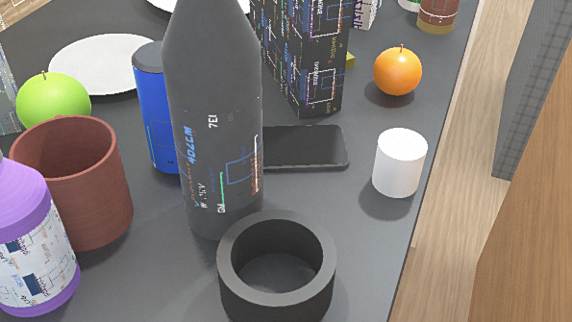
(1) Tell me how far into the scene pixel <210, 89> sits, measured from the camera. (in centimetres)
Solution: 40
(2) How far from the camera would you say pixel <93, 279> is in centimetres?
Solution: 48
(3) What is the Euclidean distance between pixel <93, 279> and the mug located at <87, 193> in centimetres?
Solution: 8
